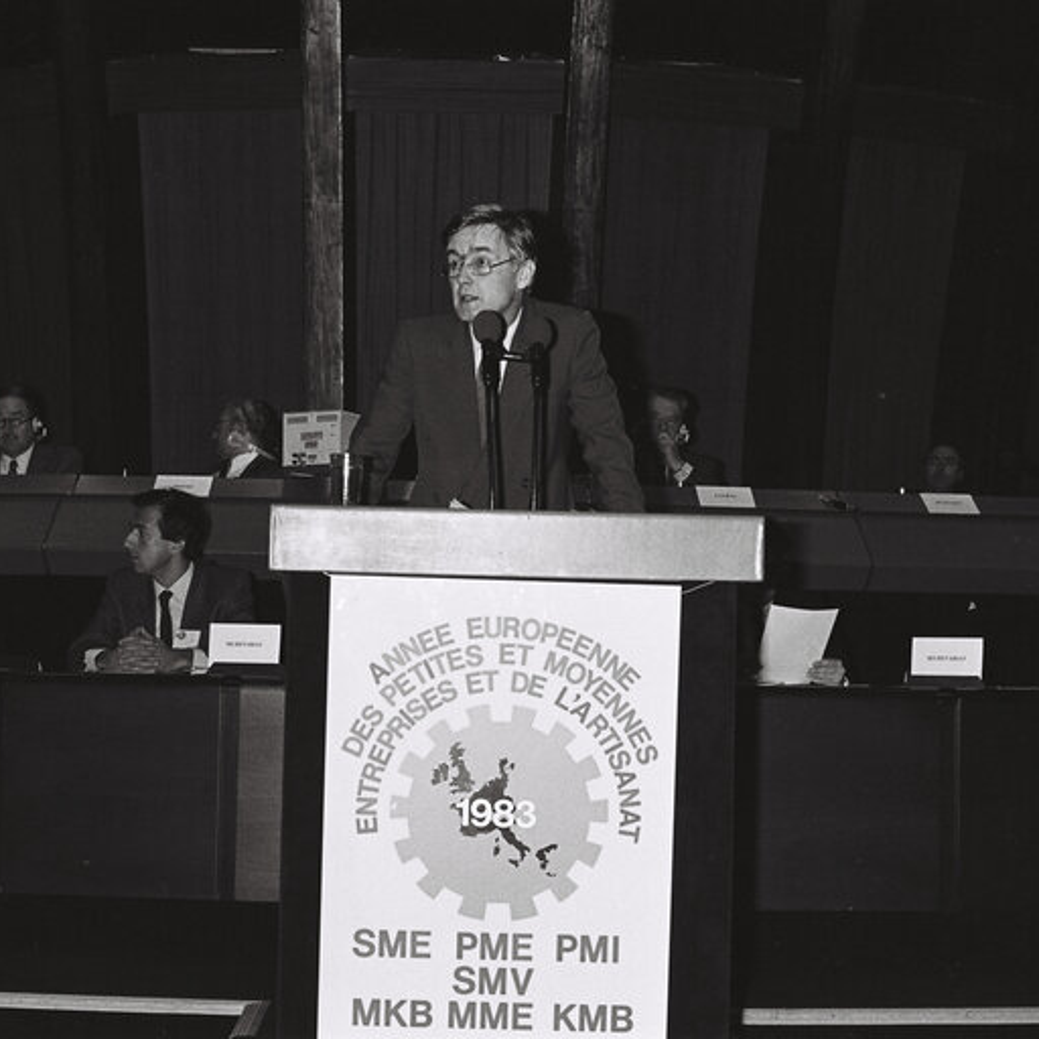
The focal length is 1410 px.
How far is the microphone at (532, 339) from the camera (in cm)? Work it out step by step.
Opposite edges: (506, 342), (556, 342)
True size parallel to the image plane: about 9.4 cm
Apparent size = 556 - 506 = 50 px
Distance = focal length * true size / apparent size = 1410 * 9.4 / 50 = 265.1 cm
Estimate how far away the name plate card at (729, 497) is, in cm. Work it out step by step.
Opposite edges: (696, 496), (754, 498)
True size parallel to the image plane: about 21.6 cm
Apparent size = sqrt((754 - 696)^2 + (498 - 496)^2) = 58 px
Distance = focal length * true size / apparent size = 1410 * 21.6 / 58 = 525.1 cm
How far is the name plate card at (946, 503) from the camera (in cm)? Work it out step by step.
Opposite edges: (921, 502), (977, 504)
True size parallel to the image plane: about 22.7 cm
Apparent size = sqrt((977 - 921)^2 + (504 - 502)^2) = 56 px
Distance = focal length * true size / apparent size = 1410 * 22.7 / 56 = 571.6 cm
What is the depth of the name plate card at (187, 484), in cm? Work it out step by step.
Opposite edges: (153, 485), (212, 486)
True size parallel to the image plane: about 21.6 cm
Apparent size = sqrt((212 - 153)^2 + (486 - 485)^2) = 59 px
Distance = focal length * true size / apparent size = 1410 * 21.6 / 59 = 516.2 cm
